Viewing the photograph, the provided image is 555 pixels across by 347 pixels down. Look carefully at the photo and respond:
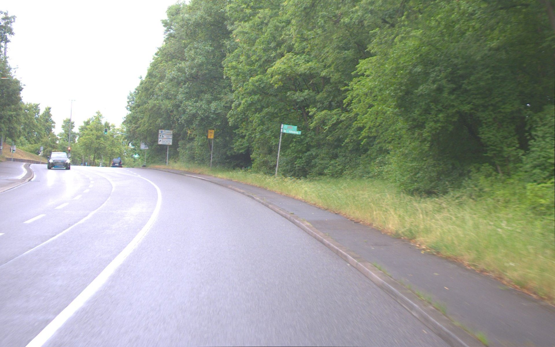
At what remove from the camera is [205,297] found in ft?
35.2

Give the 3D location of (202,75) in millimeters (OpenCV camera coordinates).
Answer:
(-5511, -7034, 74468)

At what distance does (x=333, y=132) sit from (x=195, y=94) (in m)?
25.6

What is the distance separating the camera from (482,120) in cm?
2934

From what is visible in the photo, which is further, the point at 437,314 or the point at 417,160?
the point at 417,160

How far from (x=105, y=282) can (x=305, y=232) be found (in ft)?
26.8

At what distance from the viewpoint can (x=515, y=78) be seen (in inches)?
941

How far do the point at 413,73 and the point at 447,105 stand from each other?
44.7 inches

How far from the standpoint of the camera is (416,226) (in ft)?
58.3

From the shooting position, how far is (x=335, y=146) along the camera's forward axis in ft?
154

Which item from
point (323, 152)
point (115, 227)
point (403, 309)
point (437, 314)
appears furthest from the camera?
point (323, 152)

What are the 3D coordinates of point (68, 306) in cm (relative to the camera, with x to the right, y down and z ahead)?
(-209, 137, 1002)

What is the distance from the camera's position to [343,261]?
47.6ft

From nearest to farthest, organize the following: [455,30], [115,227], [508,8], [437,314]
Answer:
[437,314], [115,227], [508,8], [455,30]

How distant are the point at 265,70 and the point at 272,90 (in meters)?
3.63

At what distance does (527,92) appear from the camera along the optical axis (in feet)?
78.2

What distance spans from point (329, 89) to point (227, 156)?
27.2m

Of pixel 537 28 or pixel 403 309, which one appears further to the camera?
pixel 537 28

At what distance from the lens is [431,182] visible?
2676 cm

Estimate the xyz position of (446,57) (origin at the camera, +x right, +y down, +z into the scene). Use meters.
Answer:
(4.26, -2.78, 24.62)

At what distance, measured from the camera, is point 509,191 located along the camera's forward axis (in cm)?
2138

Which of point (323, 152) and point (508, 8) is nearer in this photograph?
point (508, 8)

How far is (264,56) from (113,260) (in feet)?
117
